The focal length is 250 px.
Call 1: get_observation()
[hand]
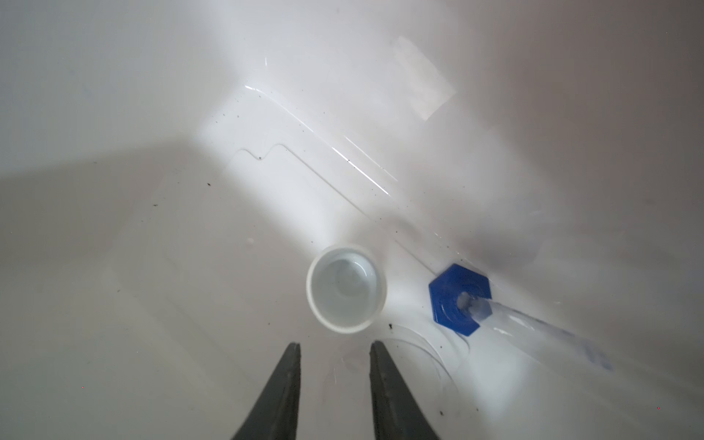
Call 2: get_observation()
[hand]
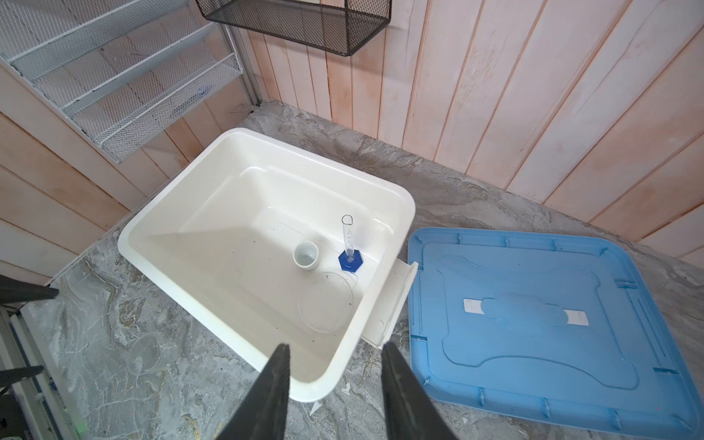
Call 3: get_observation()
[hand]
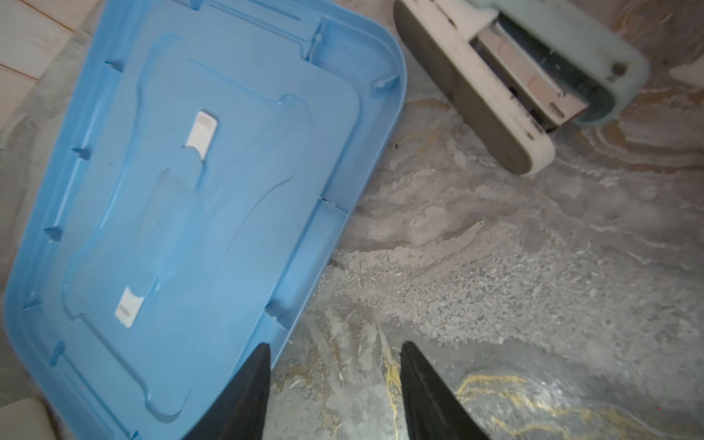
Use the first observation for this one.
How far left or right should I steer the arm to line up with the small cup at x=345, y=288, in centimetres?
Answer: 0.9 centimetres to the right, approximately.
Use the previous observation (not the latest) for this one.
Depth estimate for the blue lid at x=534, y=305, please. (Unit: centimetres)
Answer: 37.0 centimetres from the camera.
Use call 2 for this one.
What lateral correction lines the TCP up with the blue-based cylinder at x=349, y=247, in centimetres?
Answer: Should be 2.6 centimetres to the right.
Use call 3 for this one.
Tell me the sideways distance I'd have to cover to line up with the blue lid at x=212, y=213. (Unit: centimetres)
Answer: Around 8.4 centimetres to the left.
